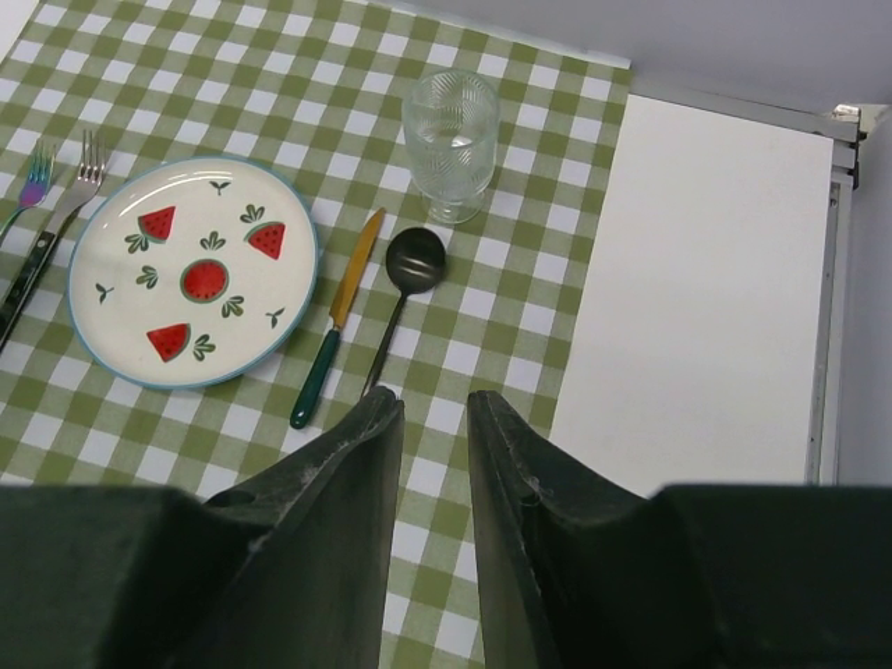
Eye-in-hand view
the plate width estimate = 20 cm.
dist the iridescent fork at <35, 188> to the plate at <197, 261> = 18 cm.
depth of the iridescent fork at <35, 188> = 49 cm.
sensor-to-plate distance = 46 cm.
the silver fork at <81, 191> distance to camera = 49 cm.
